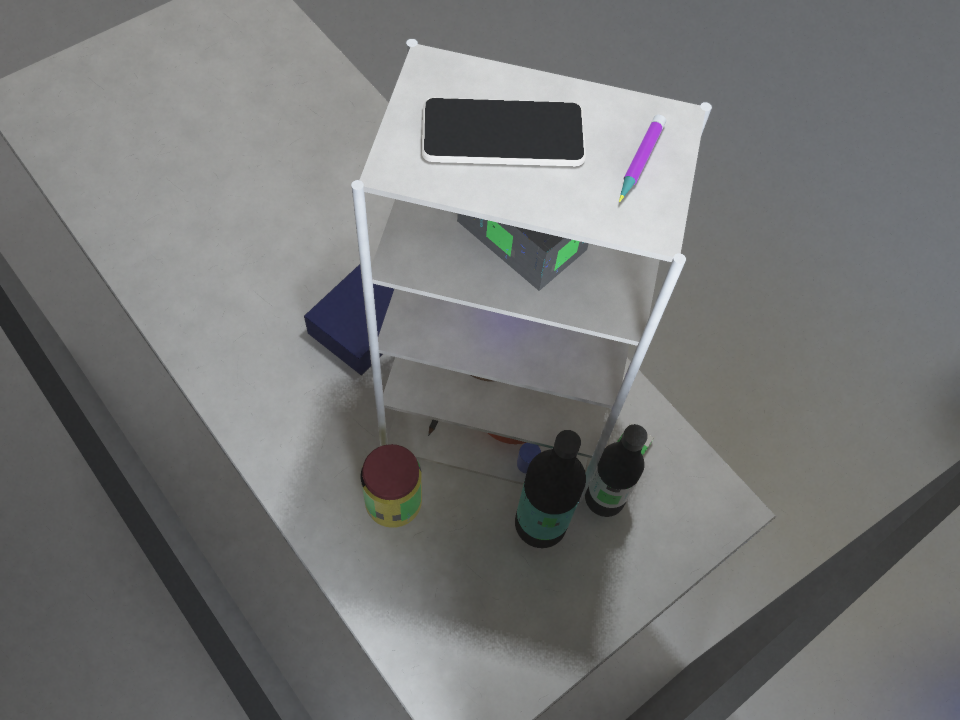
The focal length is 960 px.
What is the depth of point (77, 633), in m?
2.05
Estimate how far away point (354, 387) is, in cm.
146.7
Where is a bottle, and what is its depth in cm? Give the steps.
Location: (551, 492)
Opposite edges: (524, 481), (580, 496)
Apparent span = √((580 - 524)² + (496 - 481)²) = 58 px
Actual span ≈ 7.2 cm
Depth = focal length · actual span / apparent span = 960 · 7.2 / 58 = 119.2 cm
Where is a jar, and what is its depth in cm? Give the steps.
Location: (392, 485)
Opposite edges: (362, 486), (421, 486)
Apparent span = 421 - 362 = 59 px
Actual span ≈ 7.8 cm
Depth = focal length · actual span / apparent span = 960 · 7.8 / 59 = 126.9 cm
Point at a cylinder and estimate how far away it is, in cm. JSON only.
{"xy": [527, 456], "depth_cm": 137.1}
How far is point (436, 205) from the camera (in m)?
0.86
